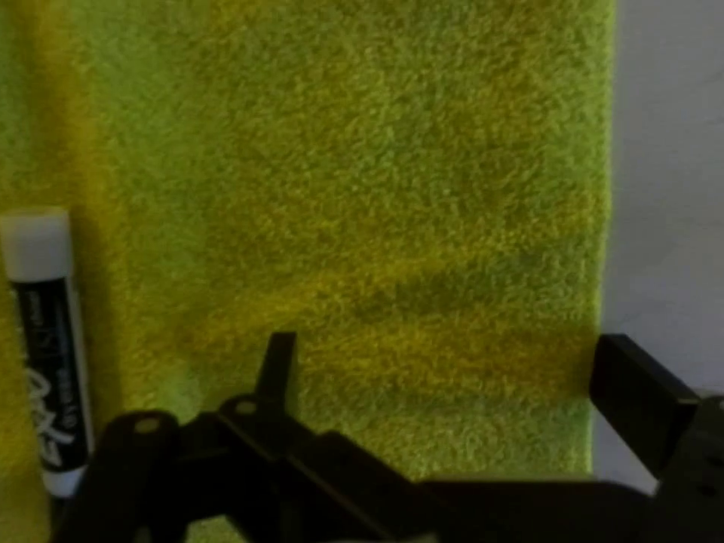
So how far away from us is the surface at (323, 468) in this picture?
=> I'd estimate 0.088 m.
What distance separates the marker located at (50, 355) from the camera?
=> That's 0.173 m.
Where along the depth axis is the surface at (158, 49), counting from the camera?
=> Around 0.150 m.
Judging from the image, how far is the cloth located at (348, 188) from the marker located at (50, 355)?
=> Around 0.109 m.
